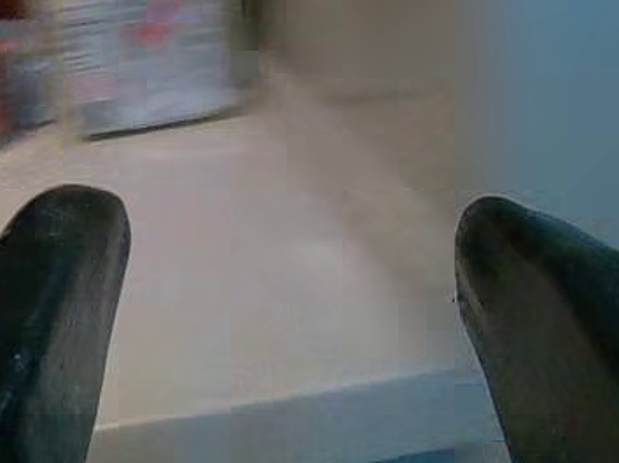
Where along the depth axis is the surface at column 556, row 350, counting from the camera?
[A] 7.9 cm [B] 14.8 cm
[A]
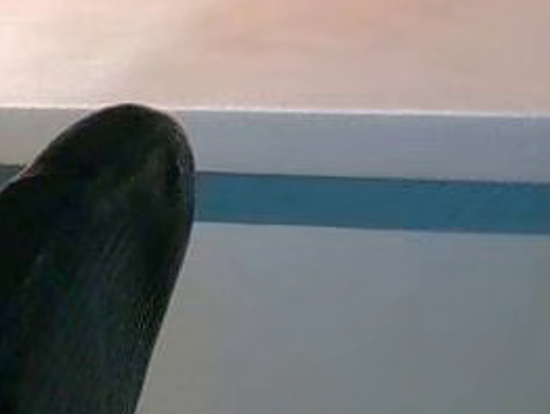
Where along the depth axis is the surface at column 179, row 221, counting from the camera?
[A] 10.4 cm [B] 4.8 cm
[A]
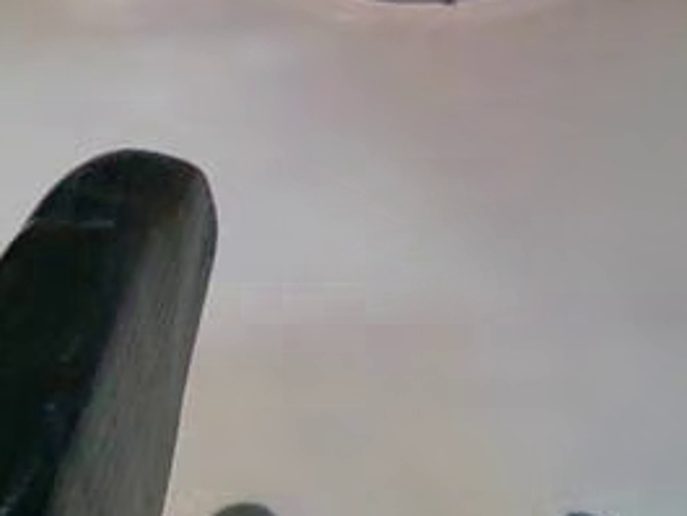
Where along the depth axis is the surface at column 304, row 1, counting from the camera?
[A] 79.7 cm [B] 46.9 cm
[B]
